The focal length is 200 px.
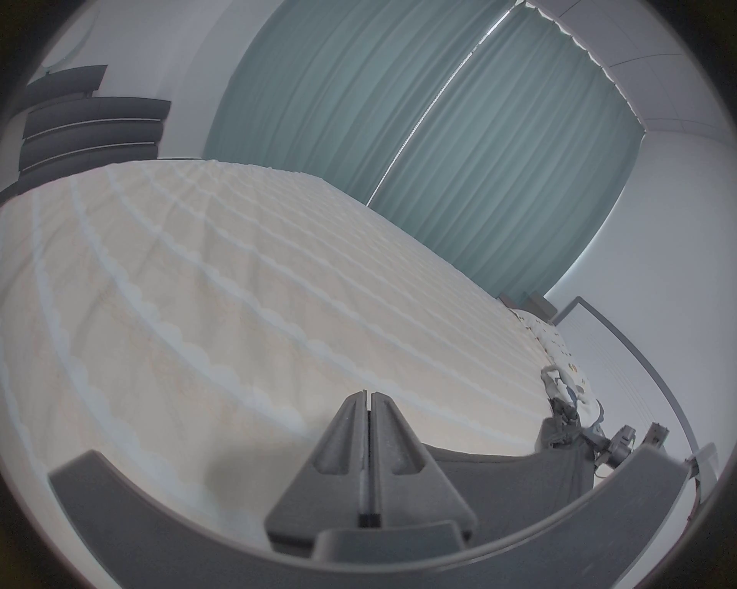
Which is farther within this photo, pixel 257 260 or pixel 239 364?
pixel 257 260

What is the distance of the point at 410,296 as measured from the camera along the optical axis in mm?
420

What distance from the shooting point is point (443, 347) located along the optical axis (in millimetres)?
331

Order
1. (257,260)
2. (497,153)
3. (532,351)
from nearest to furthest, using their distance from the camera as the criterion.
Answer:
(257,260), (532,351), (497,153)

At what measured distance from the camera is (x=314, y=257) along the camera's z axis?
12.66 inches

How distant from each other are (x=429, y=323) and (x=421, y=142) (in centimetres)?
131.9

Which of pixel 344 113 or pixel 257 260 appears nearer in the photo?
pixel 257 260

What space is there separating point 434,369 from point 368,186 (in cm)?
135.6

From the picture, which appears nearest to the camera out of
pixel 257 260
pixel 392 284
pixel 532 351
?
pixel 257 260

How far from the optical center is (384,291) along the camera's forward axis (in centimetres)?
36.8

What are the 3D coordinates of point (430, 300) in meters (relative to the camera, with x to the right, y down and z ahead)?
(0.152, 0.014, 0.470)

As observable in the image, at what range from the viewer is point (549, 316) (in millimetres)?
1218

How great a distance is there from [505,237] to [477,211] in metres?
0.318

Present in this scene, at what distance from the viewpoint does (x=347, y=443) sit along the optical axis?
6.0 centimetres

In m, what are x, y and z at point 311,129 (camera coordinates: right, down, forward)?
(-0.405, -1.192, 1.156)

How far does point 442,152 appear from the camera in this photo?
3.660 feet

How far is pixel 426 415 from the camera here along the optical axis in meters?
0.196

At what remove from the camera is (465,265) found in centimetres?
146.7

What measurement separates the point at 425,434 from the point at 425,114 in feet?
5.253

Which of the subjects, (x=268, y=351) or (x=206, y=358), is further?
(x=268, y=351)

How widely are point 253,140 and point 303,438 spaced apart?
6.410 feet

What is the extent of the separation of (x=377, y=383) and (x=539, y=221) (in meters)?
1.769

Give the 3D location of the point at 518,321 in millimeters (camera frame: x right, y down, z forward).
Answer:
(931, 167, 1052)
